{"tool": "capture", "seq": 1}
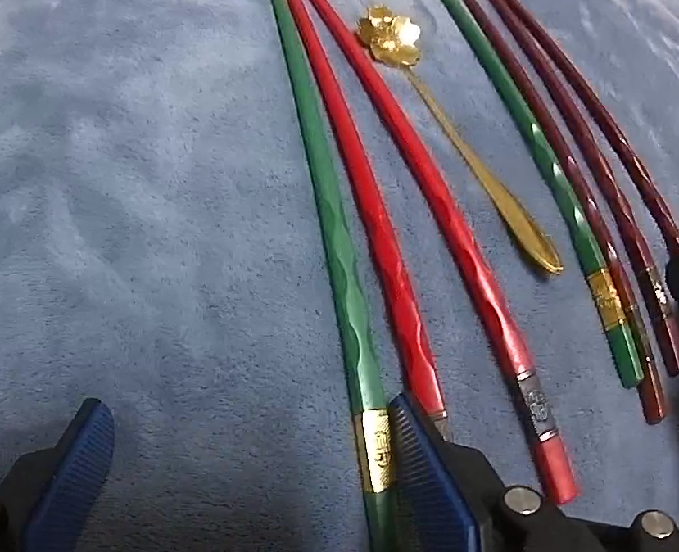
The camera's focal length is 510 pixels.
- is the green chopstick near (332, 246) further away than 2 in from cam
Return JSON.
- {"answer": true}
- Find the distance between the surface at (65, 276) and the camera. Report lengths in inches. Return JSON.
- {"answer_in": 4.6}
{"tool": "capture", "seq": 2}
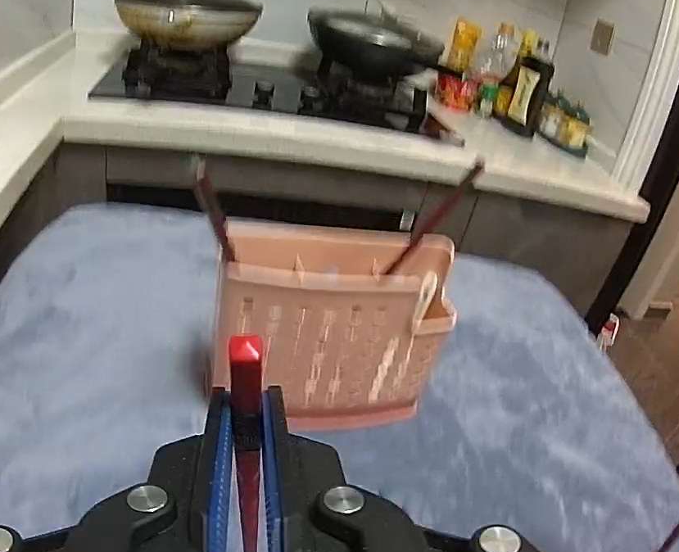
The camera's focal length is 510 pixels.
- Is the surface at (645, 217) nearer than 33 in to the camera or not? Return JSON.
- {"answer": false}
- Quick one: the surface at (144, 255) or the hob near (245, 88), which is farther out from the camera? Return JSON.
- {"answer": "hob near (245, 88)"}
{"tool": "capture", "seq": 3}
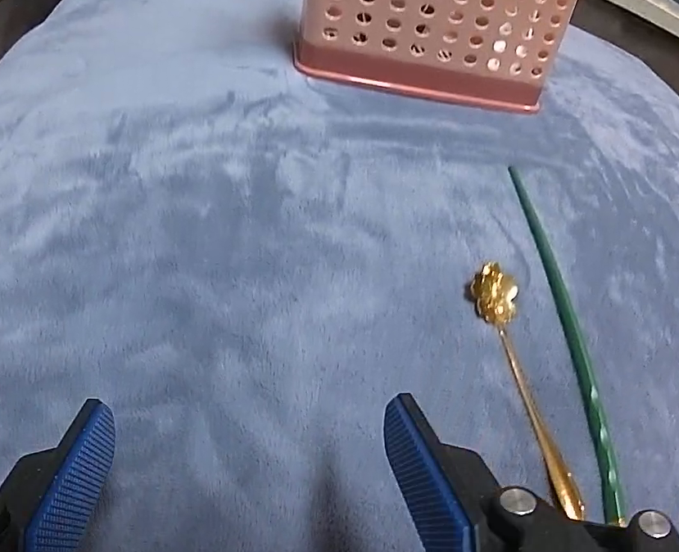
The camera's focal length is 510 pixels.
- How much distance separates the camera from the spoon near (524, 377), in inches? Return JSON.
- {"answer_in": 8.0}
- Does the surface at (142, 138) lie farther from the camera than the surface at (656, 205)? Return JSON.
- {"answer": false}
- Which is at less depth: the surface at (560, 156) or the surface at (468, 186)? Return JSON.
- {"answer": "surface at (468, 186)"}
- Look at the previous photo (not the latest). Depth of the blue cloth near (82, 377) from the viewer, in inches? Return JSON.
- {"answer_in": 15.0}
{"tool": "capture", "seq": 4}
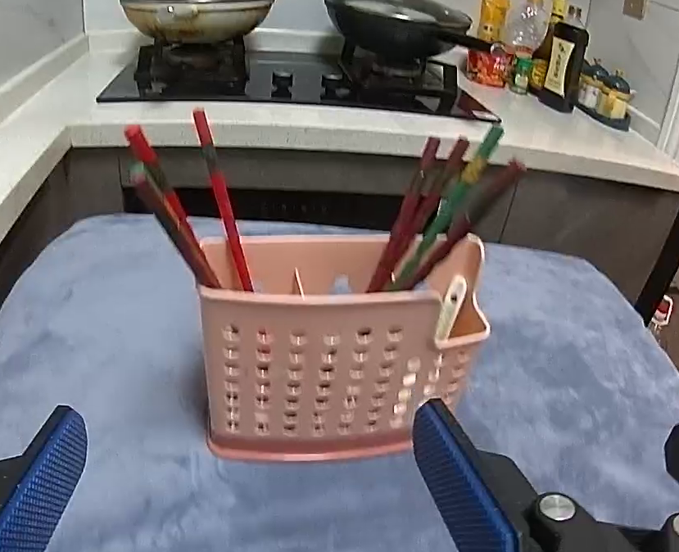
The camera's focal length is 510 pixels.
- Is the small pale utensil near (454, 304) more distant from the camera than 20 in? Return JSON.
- {"answer": false}
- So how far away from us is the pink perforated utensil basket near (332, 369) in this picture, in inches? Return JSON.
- {"answer_in": 12.0}
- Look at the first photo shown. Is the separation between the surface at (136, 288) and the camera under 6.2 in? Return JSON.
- {"answer": true}
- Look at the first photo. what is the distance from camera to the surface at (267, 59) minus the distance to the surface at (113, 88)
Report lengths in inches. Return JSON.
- {"answer_in": 0.9}
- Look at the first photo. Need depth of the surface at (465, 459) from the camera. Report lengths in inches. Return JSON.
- {"answer_in": 3.7}
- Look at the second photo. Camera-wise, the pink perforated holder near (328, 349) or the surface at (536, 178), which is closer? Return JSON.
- {"answer": "pink perforated holder near (328, 349)"}
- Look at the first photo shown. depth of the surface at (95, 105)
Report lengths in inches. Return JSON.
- {"answer_in": 5.4}
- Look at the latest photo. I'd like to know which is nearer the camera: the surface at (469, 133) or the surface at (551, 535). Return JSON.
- {"answer": "surface at (551, 535)"}
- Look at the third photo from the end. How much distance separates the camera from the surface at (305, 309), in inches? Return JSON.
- {"answer_in": 13.3}
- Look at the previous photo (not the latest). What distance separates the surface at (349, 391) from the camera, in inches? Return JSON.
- {"answer_in": 7.2}
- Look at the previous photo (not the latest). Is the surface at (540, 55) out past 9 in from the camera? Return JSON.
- {"answer": true}
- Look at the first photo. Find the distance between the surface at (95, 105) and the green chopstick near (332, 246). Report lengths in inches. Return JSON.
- {"answer_in": 3.4}
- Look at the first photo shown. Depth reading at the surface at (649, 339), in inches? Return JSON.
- {"answer_in": 5.9}
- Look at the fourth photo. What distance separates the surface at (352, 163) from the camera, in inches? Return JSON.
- {"answer_in": 32.8}
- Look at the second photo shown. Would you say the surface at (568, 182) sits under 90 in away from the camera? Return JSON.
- {"answer": true}
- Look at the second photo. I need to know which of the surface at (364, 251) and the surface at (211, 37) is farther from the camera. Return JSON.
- {"answer": "surface at (211, 37)"}
